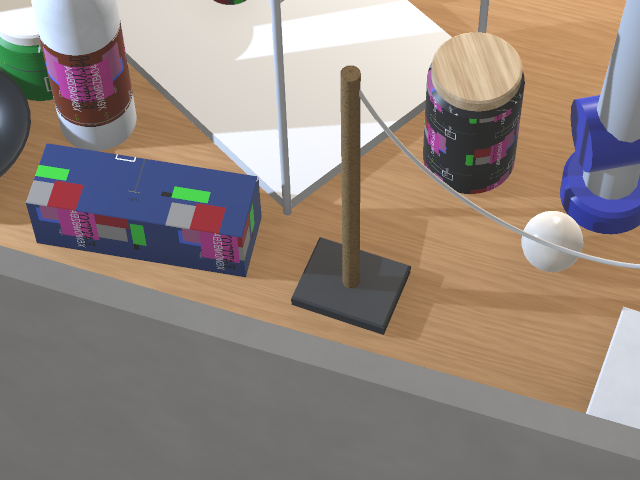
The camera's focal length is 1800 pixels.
The box at (145, 209) has a depth from the camera of 5.4 ft.
The z-distance from the camera to the jar at (473, 112) is 5.3 ft.
The distance from the camera to the ball at (556, 233) is 5.4 ft.
